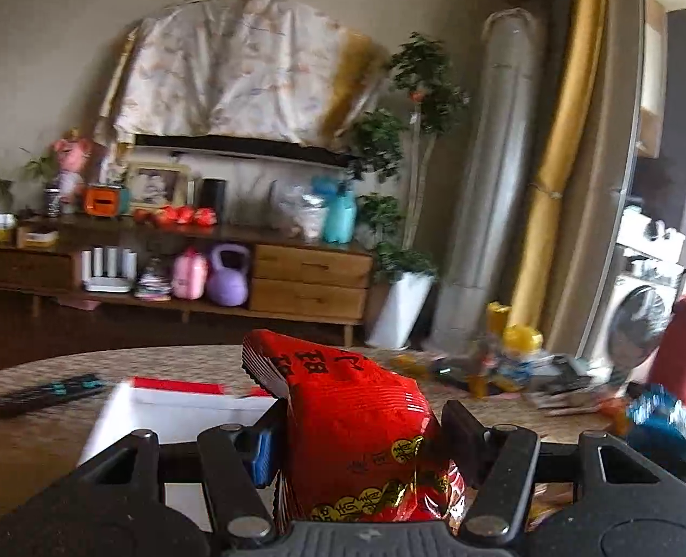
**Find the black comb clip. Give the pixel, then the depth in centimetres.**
no black comb clip visible

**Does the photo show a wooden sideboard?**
yep

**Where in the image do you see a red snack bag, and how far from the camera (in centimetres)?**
<355, 427>, 11 centimeters

